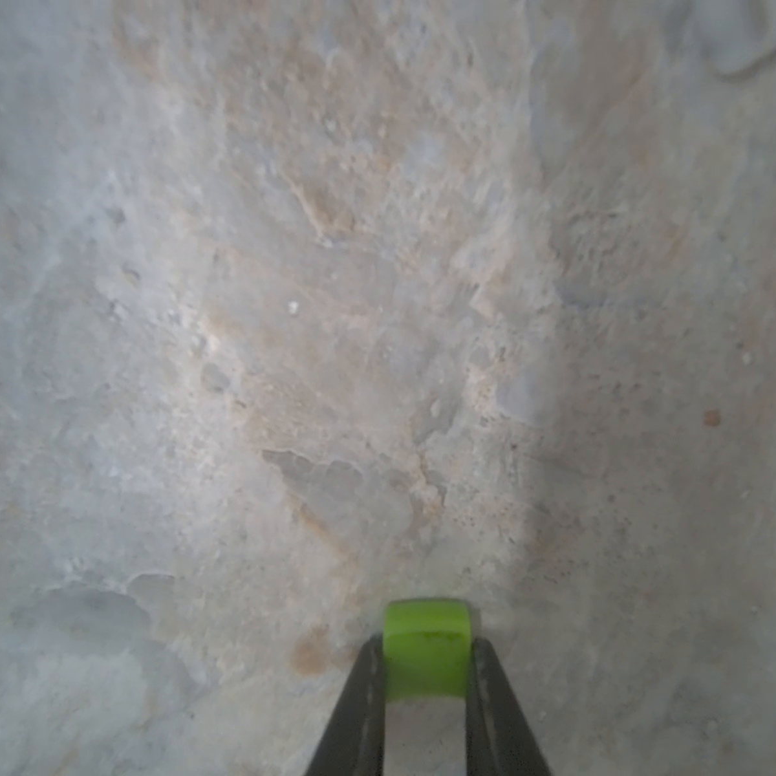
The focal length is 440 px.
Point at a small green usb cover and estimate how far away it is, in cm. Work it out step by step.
Location: (427, 625)
Edge pixels: (382, 651), (471, 647)
Size in the image = sqrt((471 - 382)**2 + (651 - 647)**2) = 89 px
Real size ~ 1.8 cm
Depth = focal length * real size / size in the image = 440 * 1.8 / 89 = 8.9 cm
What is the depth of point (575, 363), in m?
0.085
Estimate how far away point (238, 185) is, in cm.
7.4
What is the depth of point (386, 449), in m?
0.087
